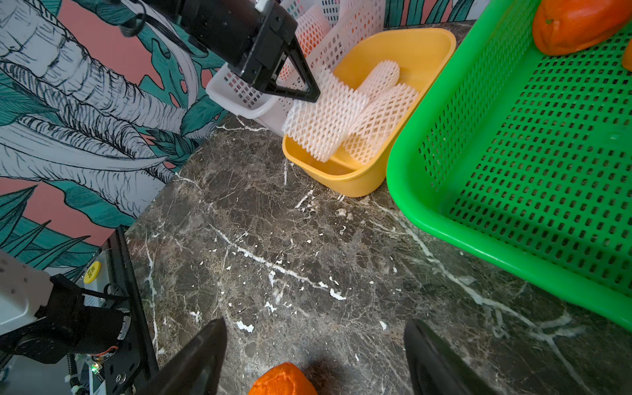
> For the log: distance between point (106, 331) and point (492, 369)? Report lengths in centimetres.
roughly 52.2 centimetres
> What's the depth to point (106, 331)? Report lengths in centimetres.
roughly 36.1 centimetres
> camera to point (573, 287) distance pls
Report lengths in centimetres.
roughly 11.1 centimetres
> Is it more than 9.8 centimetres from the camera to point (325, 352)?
yes
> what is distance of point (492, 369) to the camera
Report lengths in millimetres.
roughly 179 millimetres
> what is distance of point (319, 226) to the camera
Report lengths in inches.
roughly 12.4 inches
